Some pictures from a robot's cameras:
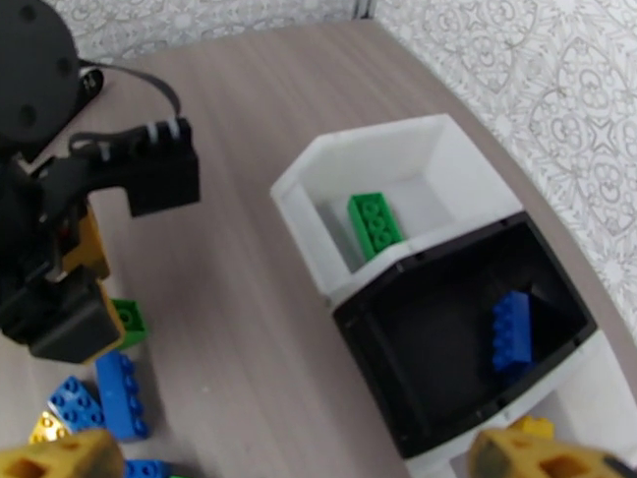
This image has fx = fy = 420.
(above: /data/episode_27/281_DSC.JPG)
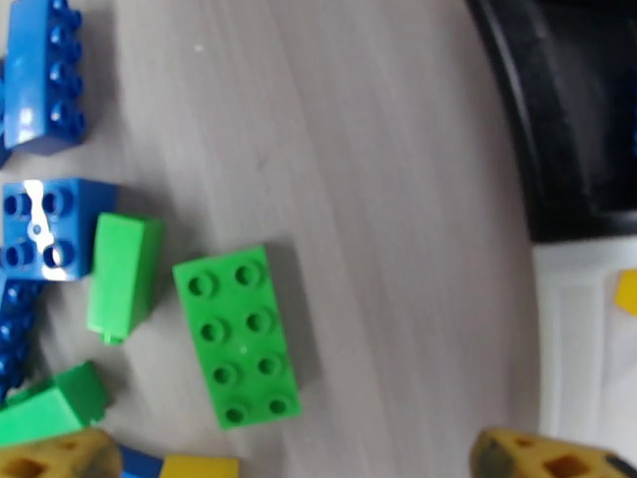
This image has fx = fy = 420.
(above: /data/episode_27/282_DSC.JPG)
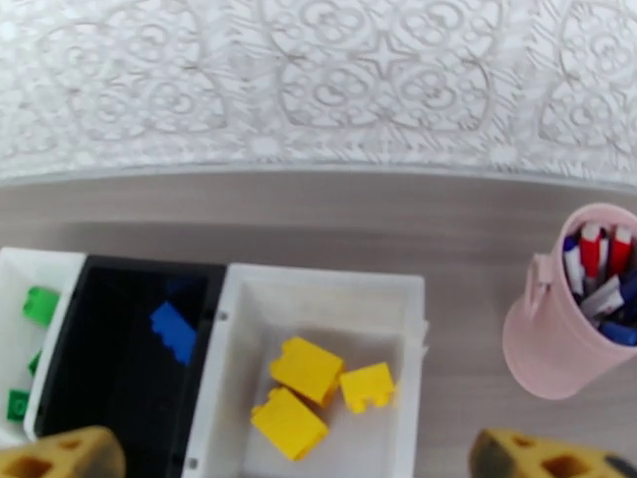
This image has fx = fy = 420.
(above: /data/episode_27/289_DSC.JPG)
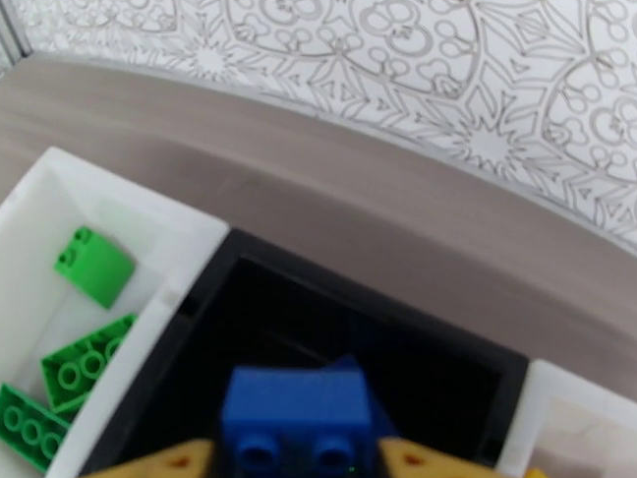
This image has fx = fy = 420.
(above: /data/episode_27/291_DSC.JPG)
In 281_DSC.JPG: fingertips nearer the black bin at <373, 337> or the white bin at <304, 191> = black bin
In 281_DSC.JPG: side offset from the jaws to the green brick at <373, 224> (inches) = 2.4 to the right
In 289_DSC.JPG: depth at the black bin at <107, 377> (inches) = 11.6
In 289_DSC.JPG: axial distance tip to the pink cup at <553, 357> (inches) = 3.9
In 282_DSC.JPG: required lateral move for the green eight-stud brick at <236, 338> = left
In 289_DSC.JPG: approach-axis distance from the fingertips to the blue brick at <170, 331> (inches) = 6.9
